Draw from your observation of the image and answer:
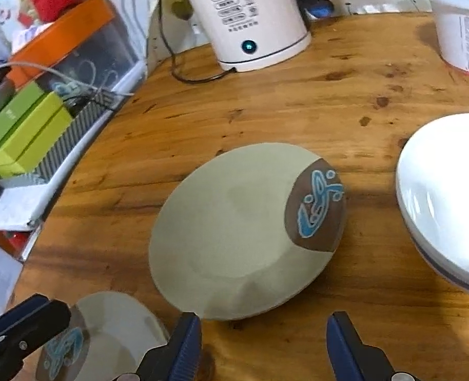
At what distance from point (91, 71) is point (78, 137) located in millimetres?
189

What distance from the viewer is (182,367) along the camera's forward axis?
0.279 ft

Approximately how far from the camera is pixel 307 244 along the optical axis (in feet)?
0.621

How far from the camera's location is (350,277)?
0.584 ft

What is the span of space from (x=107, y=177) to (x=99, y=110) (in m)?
0.260

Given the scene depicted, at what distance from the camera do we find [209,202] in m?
0.254

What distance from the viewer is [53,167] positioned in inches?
19.43

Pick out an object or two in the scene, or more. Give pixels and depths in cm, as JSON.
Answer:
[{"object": "larger grey-green plate", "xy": [240, 233], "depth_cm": 22.7}]

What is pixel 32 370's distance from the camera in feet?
0.767

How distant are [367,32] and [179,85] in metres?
0.297

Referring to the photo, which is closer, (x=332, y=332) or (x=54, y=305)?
(x=332, y=332)

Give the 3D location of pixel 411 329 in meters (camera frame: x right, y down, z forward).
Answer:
(0.097, 0.074, 0.141)

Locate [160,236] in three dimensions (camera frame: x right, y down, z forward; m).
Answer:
(-0.059, 0.036, 0.243)

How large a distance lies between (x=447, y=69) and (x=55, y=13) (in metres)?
0.705

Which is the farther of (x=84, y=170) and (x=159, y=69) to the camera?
(x=159, y=69)

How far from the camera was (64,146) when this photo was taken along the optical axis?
50.9 cm

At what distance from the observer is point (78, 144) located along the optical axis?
21.16 inches

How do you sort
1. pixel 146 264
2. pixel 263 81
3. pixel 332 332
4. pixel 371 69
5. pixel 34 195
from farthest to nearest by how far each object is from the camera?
pixel 34 195 > pixel 263 81 > pixel 371 69 > pixel 146 264 > pixel 332 332
